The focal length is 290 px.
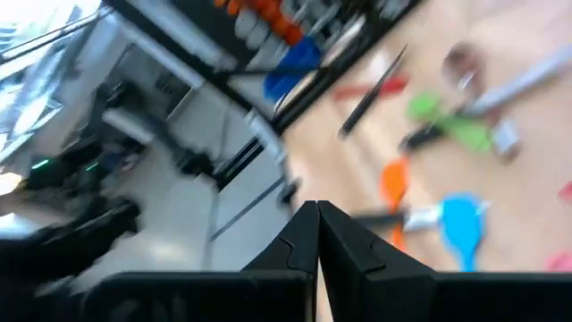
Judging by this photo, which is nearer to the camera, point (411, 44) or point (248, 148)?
point (411, 44)

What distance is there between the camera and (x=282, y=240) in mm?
73

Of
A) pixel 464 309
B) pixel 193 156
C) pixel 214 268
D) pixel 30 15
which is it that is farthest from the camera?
pixel 30 15

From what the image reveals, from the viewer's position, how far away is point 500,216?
306 millimetres

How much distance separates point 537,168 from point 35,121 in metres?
5.92

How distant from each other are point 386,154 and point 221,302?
18.60 inches

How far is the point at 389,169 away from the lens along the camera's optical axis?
0.45 meters

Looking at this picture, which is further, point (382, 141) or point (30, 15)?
point (30, 15)

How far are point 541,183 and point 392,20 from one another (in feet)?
1.69

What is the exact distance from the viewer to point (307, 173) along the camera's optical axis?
0.61 m

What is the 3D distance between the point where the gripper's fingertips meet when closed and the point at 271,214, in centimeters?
212.0

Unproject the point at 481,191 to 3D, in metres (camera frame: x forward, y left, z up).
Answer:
(0.333, -0.225, -0.034)

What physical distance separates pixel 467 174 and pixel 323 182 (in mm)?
253

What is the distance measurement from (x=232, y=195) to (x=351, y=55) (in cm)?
234.3

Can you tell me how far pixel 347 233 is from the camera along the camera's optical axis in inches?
3.00

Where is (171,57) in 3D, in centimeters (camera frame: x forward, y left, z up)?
(64.2, 25.9, 23.5)

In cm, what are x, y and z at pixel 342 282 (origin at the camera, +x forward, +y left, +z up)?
(7.2, -1.4, -3.0)

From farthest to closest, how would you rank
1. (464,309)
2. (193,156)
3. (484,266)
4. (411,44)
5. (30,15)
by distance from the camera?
(30,15)
(193,156)
(411,44)
(484,266)
(464,309)

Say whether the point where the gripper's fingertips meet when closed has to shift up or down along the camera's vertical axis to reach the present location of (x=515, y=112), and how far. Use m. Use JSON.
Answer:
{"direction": "up", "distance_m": 0.081}

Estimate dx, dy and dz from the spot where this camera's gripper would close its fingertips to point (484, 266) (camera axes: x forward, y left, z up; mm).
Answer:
(182, -191, -87)

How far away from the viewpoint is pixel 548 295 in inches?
1.37

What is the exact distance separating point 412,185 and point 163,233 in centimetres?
390.2

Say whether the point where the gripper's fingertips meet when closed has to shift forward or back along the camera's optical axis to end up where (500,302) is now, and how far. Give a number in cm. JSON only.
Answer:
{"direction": "back", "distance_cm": 7.4}

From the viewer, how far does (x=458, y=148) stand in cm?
38.4

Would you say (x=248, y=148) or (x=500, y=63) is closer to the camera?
(x=500, y=63)

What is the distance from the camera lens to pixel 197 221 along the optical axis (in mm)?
3140

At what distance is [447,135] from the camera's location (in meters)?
0.41
